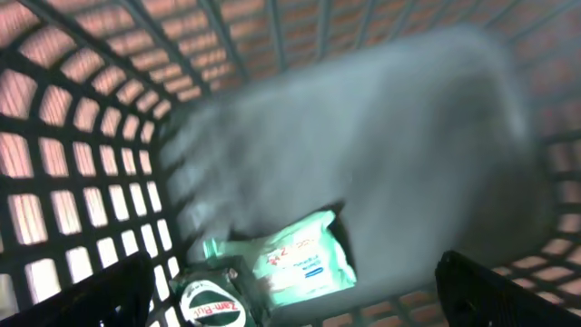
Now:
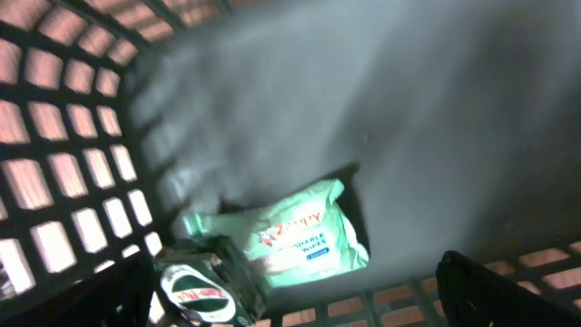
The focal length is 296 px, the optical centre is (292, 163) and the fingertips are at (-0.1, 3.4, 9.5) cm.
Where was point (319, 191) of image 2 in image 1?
[315, 219]
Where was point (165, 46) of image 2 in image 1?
[193, 105]
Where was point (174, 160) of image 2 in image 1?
[193, 196]
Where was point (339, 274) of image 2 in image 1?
[331, 293]
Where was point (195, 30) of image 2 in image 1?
[218, 94]
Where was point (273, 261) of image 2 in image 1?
[276, 280]
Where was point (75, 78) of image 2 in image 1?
[127, 128]
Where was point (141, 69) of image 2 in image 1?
[172, 122]
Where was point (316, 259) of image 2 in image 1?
[313, 277]
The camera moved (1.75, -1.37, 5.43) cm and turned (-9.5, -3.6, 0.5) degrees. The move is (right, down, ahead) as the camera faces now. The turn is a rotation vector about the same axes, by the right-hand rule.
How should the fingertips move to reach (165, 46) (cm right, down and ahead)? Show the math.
Same point in image 1: (193, 105)
Lens distortion: small
Without the rotation = (193, 105) rotated by (9.5, 3.6, -0.5) degrees = (208, 54)
Disparity in x = 208 - 165 = 43 px
Pixels from centre = 208 - 292 = -84 px
Depth = (focal length * move right - pixels from centre * move ahead) / disparity = (296 * 1.75 - (-84) * 5.43) / 43 = (518 - (-456.12)) / 43 = 974.12 / 43 = 22.7 cm
Right of the camera = (x - centre x) * depth / focal length = (165 - 292) * 22.7 / 296 = -9.7 cm
Down from the camera = (y - centre y) * depth / focal length = (46 - 163) * 22.7 / 296 = -9.0 cm
From the fingertips = (right, down, depth) - fingertips = (-9.7, -9.0, 22.7) - (-0.1, 3.4, 9.5) = (-9.6, -12.4, 13.2) cm
Would the fingertips close on that exact spot? no
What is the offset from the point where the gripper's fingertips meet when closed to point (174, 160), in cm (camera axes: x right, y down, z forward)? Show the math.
Same point in image 1: (193, 196)
Lens distortion: small
Without the rotation = (193, 196) rotated by (9.5, 3.6, -0.5) degrees = (214, 147)
Disparity in x = 214 - 174 = 40 px
Pixels from centre = 214 - 292 = -78 px
Depth = (focal length * move right - pixels from centre * move ahead) / disparity = (296 * 1.75 - (-78) * 5.43) / 40 = (518 - (-423.54)) / 40 = 941.54 / 40 = 23.5 cm
Right of the camera = (x - centre x) * depth / focal length = (174 - 292) * 23.5 / 296 = -9.4 cm
Down from the camera = (y - centre y) * depth / focal length = (160 - 163) * 23.5 / 296 = -0.2 cm
From the fingertips = (right, down, depth) - fingertips = (-9.4, -0.2, 23.5) - (-0.1, 3.4, 9.5) = (-9.3, -3.6, 14.0) cm
Would the fingertips close on that exact spot? no
